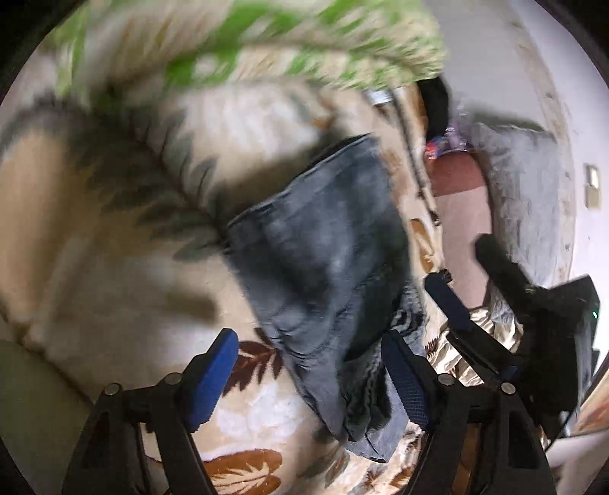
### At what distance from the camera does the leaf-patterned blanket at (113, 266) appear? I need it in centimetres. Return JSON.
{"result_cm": 9.0}

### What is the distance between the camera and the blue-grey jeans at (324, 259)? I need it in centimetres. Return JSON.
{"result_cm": 15.1}

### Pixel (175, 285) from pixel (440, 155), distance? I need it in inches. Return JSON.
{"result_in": 27.2}

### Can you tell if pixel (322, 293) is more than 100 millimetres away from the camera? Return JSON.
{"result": true}

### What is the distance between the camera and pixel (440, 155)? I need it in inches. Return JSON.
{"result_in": 20.8}

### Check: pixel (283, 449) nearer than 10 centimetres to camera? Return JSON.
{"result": false}

